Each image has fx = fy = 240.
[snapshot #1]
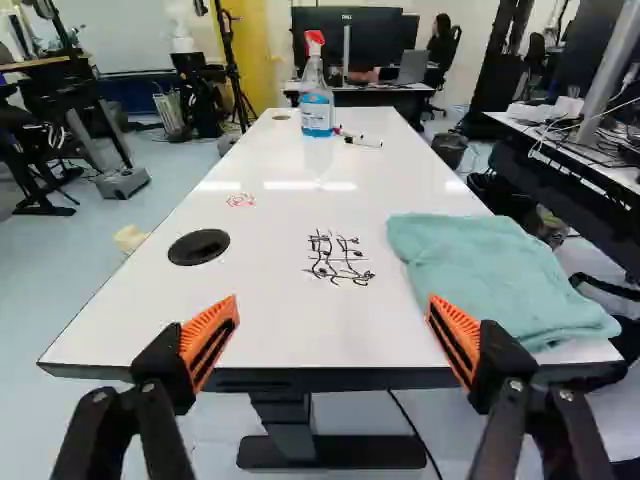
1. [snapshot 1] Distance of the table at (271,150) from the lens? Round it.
0.70 m
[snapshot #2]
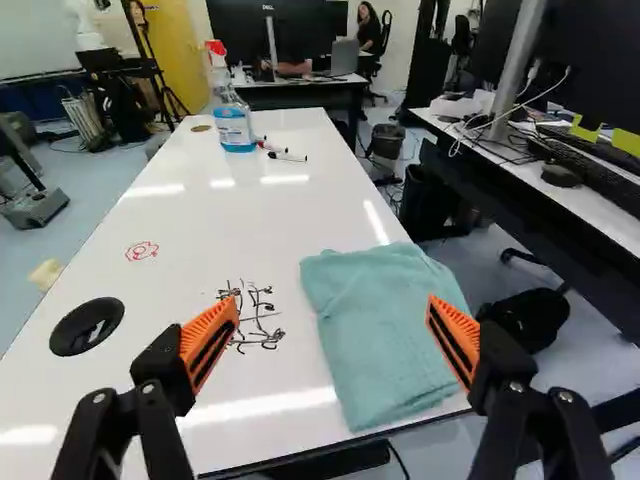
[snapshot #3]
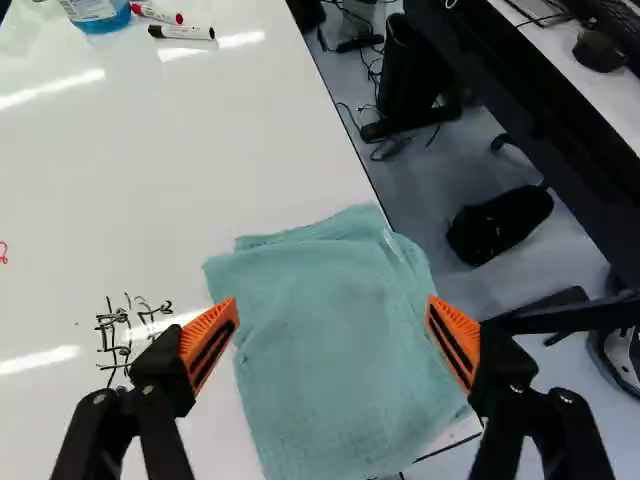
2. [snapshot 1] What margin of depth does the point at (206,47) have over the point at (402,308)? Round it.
3.02 m
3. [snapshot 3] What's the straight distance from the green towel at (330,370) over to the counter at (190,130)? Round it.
0.36 m
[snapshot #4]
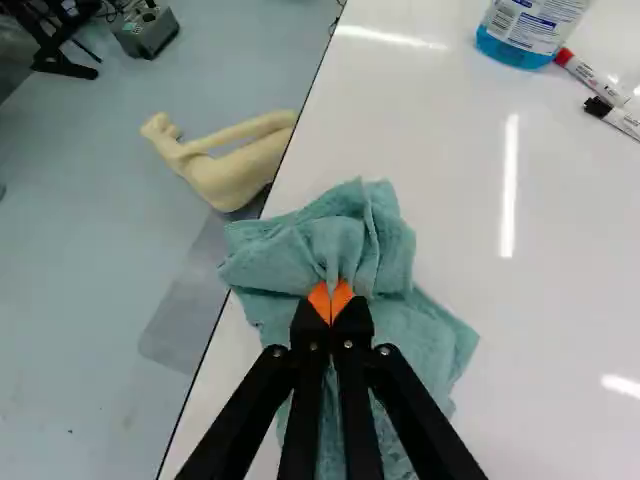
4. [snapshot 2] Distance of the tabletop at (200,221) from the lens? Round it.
0.48 m
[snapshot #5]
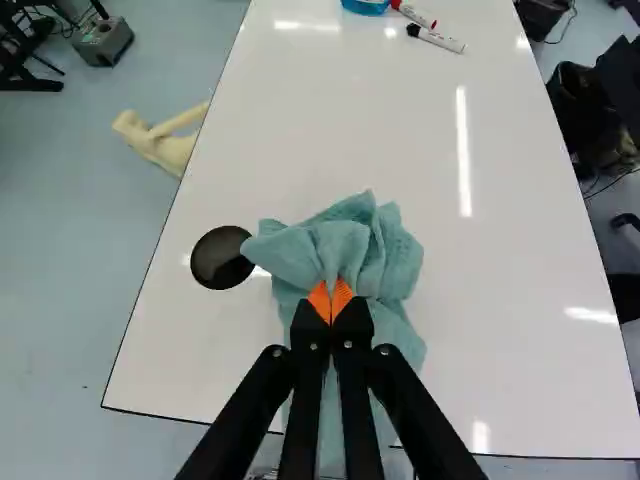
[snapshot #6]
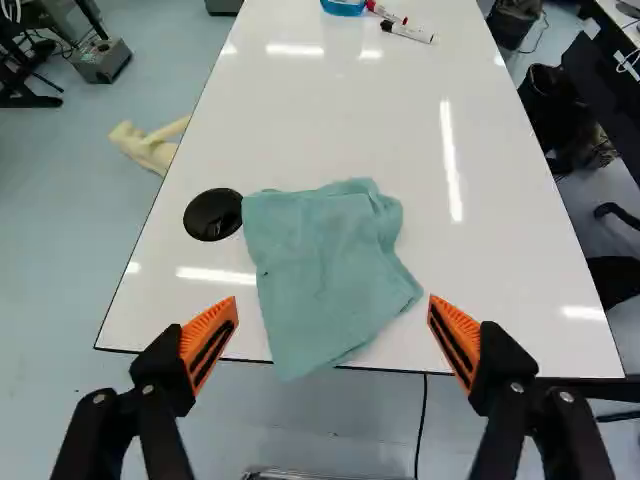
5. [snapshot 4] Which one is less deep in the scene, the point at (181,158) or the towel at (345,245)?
the towel at (345,245)
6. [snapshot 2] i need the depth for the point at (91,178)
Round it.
2.26 m
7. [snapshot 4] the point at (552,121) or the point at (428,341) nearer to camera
the point at (428,341)
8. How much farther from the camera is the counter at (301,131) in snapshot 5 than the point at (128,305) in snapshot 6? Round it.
0.10 m
